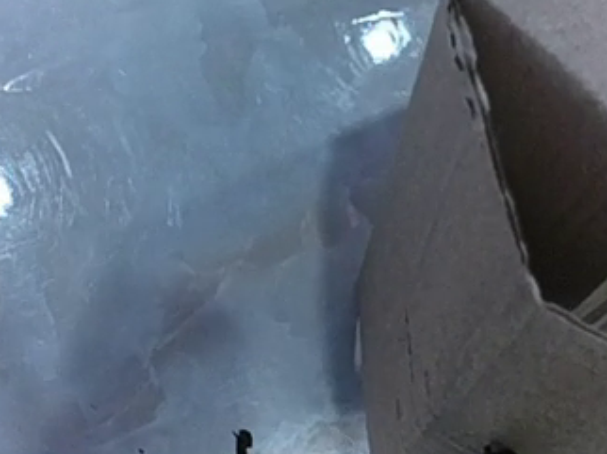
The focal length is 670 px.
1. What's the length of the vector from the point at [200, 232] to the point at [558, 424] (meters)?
0.095m
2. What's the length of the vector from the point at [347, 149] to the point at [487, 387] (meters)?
0.094m
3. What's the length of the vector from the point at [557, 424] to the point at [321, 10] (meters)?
0.125m
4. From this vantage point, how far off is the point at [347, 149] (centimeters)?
17.1cm
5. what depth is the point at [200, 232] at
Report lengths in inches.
6.1in
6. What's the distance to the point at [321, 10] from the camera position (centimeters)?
17.2cm
